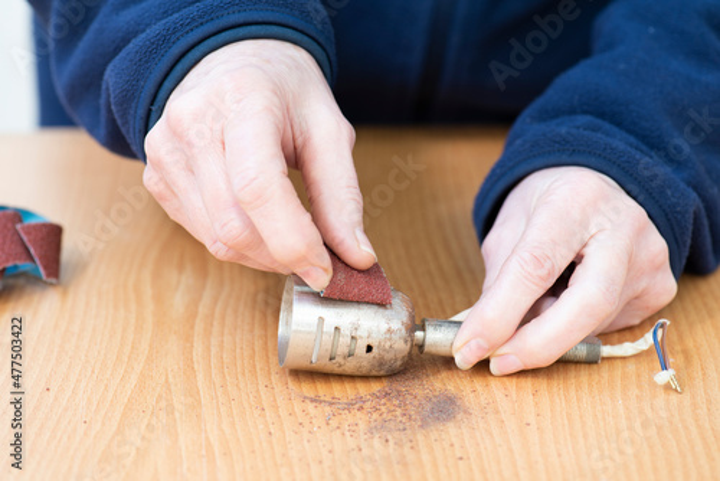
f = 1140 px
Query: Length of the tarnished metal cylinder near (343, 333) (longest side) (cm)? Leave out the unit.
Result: 6.8
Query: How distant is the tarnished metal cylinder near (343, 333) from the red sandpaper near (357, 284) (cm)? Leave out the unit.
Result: 2.6
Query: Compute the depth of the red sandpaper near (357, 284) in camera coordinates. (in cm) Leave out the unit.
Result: 58.2
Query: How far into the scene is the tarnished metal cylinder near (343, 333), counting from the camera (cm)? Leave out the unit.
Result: 57.8
